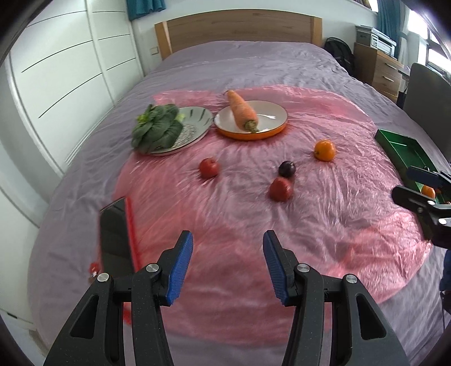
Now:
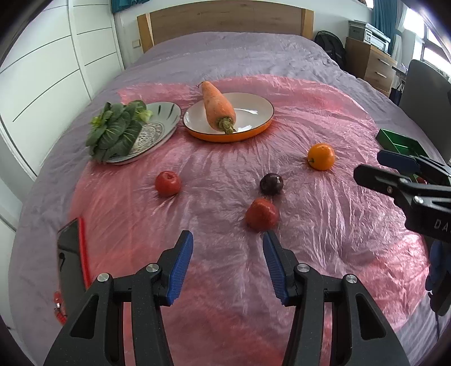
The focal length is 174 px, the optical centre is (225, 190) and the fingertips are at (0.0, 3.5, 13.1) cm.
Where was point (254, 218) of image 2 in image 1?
[276, 190]
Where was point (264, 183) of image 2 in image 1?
[281, 169]
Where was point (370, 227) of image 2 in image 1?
[364, 202]
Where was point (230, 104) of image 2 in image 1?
[253, 110]
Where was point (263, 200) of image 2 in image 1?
[281, 178]
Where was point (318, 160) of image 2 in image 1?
[322, 152]
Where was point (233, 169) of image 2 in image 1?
[258, 158]
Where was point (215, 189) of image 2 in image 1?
[245, 172]
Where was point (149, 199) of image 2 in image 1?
[193, 179]
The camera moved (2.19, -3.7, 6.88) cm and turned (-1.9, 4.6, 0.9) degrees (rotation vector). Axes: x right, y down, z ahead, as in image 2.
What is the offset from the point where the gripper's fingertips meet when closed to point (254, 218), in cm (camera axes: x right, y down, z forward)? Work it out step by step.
Same point in image 1: (276, 190)
Lens distortion: small
With the camera's turn undone = (276, 190) rotated by (1.9, -4.6, -0.9) degrees = (261, 184)
Shift in y = 184 - 218 = -34 px
Pixels from centre = 184 - 190 = -6 px
Depth = (focal length * move down - pixels from centre * move ahead) / shift = (174 * (-3.7) - (-6) * 6.88) / (-34) = (-643.8 - (-41.28)) / (-34) = -602.52 / (-34) = 17.7 cm
Right of the camera = (x - centre x) * depth / focal length = (254 - 225) * 17.7 / 174 = 2.9 cm
Down from the camera = (y - centre y) * depth / focal length = (218 - 190) * 17.7 / 174 = 2.8 cm
From the fingertips = (right, down, depth) - fingertips = (2.9, 2.8, 17.7) - (0.0, 3.5, 13.1) = (2.9, -0.7, 4.6) cm
Would the fingertips close on that exact spot? no
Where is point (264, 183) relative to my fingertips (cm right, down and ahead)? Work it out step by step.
Same point in image 1: (281, 169)
Lens distortion: too large to triangulate
Depth ≈ 19.8 cm
Right of the camera = (x - centre x) * depth / focal length = (264 - 225) * 19.8 / 174 = 4.4 cm
Down from the camera = (y - centre y) * depth / focal length = (183 - 190) * 19.8 / 174 = -0.8 cm
From the fingertips = (right, down, depth) - fingertips = (4.4, -0.8, 19.8) - (0.0, 3.5, 13.1) = (4.4, -4.3, 6.7) cm
Would the fingertips close on that exact spot? no
